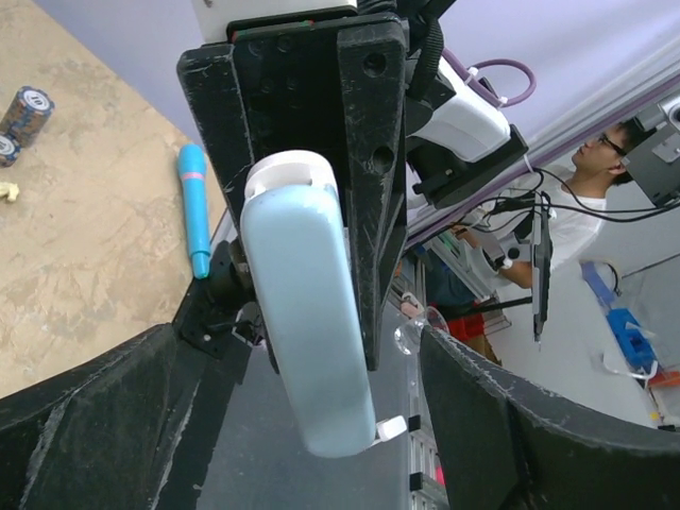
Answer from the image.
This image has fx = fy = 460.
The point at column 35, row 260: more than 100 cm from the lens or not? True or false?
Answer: false
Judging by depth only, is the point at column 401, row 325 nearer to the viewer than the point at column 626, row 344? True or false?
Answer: true
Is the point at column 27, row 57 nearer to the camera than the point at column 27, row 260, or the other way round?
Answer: the point at column 27, row 260
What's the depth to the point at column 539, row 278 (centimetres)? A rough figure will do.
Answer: around 75 cm
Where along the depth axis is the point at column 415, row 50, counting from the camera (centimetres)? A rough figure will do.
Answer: around 27 cm
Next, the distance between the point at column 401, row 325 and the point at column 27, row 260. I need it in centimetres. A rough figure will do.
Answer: around 75 cm
